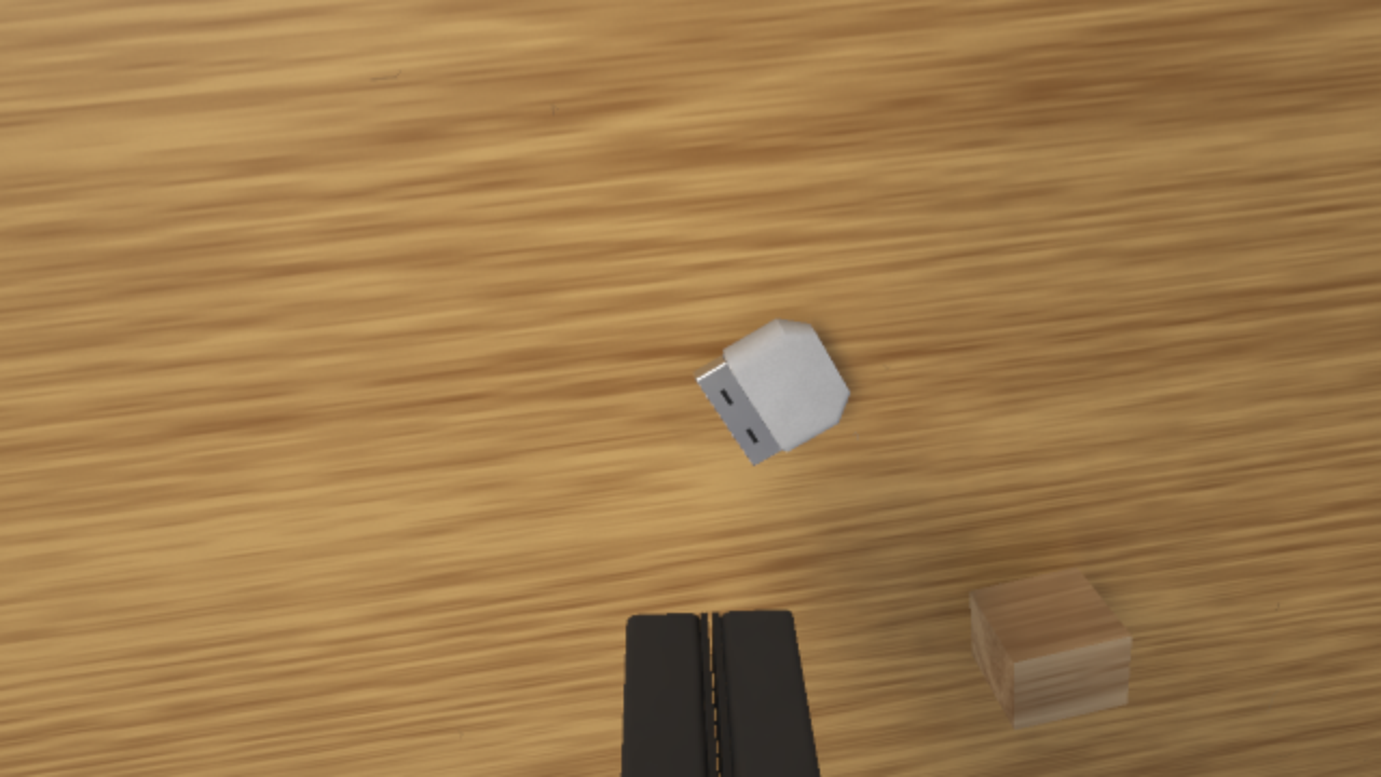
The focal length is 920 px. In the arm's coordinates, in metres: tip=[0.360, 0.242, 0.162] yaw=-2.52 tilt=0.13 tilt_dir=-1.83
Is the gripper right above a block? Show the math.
Block: pixel (1049, 648)
Spot straight below the gripper: (656, 390)
Error right in the picture ~ 0.098 m
Error up in the picture ~ -0.071 m
Picture right, in the arm's axes = (cos(yaw), sin(yaw)) = (cos(-2.52), sin(-2.52)) = (-0.813, -0.582)
Picture up, in the arm's axes = (-sin(yaw), cos(yaw)) = (0.582, -0.813)
Move = error right * picture right + error up * picture up = 0.098 * (-0.813, -0.582) + (-0.071) * (0.582, -0.813) = (-0.121, 0.001) m
Goal = tip + move = (0.360, 0.242) + (-0.121, 0.001) = (0.239, 0.243) m
Distance to move = sqrt((-0.121)**2 + 0.001**2) = 0.121 m
Lined up (within 0.02 m)? 0.121 >= 0.02, so no
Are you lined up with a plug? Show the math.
Plug: pixel (775, 389)
Spot straight below the gripper: (656, 390)
Error right in the picture ~ 0.027 m
Error up in the picture ~ 0.002 m
Picture right, in the arm's axes = (cos(yaw), sin(yaw)) = (cos(-2.52), sin(-2.52)) = (-0.813, -0.582)
Picture up, in the arm's axes = (-sin(yaw), cos(yaw)) = (0.582, -0.813)
Move = error right * picture right + error up * picture up = 0.027 * (-0.813, -0.582) + 0.002 * (0.582, -0.813) = (-0.021, -0.017) m
Goal = tip + move = (0.360, 0.242) + (-0.021, -0.017) = (0.339, 0.225) m
Distance to move = sqrt((-0.021)**2 + (-0.017)**2) = 0.027 m
Lined up (within 0.02 m)? 0.027 >= 0.02, so no
